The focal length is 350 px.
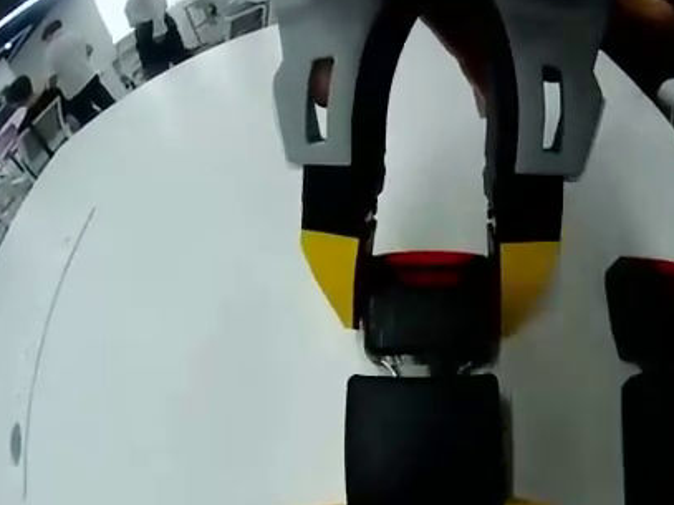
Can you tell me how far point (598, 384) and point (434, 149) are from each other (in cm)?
16.8

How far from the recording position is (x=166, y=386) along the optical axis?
0.171 m

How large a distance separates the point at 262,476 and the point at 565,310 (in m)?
0.158

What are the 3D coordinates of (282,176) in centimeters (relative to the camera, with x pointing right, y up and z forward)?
(-3.9, 5.3, 23.8)

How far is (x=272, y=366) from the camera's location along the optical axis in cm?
15.9

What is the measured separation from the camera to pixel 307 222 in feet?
0.390

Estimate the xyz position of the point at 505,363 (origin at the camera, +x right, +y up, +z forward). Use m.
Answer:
(0.070, -0.045, 0.128)

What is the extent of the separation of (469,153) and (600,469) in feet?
0.629

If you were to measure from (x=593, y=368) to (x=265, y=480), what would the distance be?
154 mm

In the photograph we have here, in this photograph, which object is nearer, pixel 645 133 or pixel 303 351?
pixel 303 351

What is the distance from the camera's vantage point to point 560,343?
0.413 feet

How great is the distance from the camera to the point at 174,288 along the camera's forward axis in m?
0.209

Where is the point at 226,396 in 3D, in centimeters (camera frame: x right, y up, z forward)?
(-5.7, -6.6, 15.7)

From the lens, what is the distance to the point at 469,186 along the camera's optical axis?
0.626ft

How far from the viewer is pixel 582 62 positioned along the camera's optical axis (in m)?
0.070

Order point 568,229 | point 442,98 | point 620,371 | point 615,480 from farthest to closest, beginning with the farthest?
point 442,98 > point 568,229 > point 620,371 > point 615,480

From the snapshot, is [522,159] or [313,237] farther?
[313,237]

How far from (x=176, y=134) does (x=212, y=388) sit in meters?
0.297

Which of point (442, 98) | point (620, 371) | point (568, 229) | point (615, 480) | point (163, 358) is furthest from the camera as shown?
point (442, 98)

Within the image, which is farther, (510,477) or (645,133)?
(645,133)

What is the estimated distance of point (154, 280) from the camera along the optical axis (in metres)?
0.221

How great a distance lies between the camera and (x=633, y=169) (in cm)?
17.4

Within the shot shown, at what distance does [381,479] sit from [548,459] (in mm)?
73
